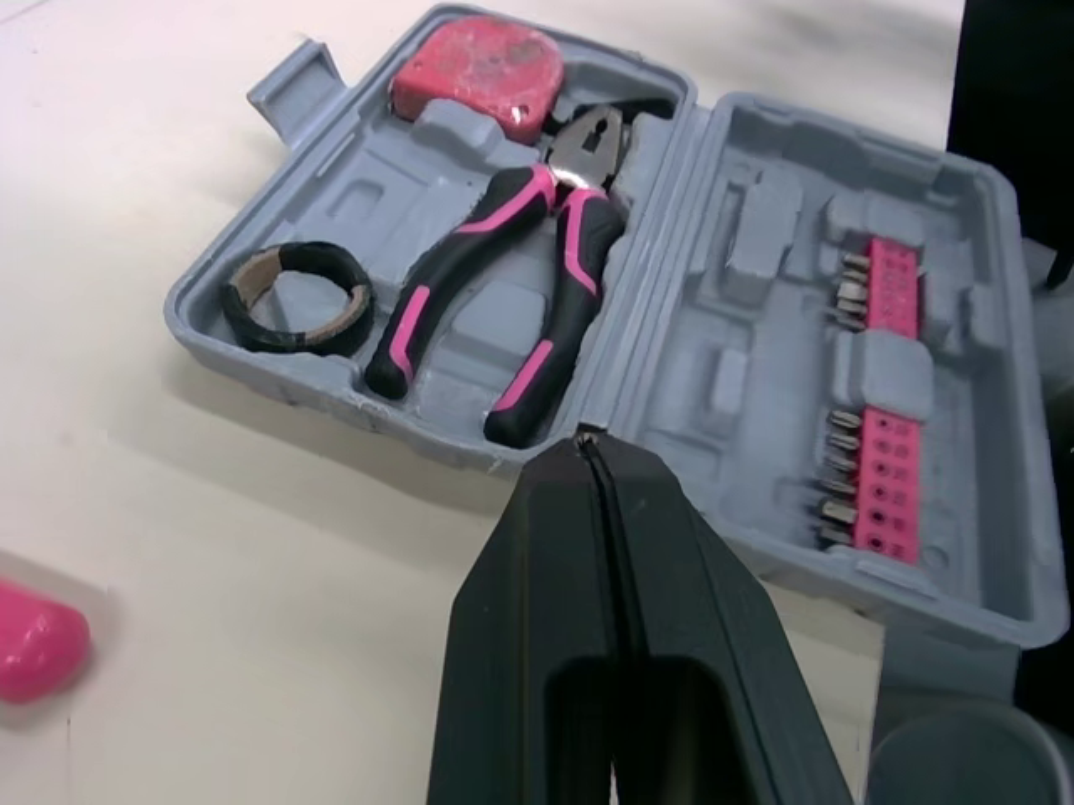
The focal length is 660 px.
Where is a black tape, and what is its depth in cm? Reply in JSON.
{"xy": [329, 260], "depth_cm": 19.9}
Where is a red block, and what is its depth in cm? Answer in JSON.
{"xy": [494, 66], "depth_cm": 25.6}
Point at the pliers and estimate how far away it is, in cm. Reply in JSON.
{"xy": [583, 158], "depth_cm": 23.9}
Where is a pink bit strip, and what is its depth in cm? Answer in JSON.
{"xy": [539, 356], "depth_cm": 18.6}
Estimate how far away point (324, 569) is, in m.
0.177
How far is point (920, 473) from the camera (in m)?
0.190
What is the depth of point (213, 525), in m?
0.182
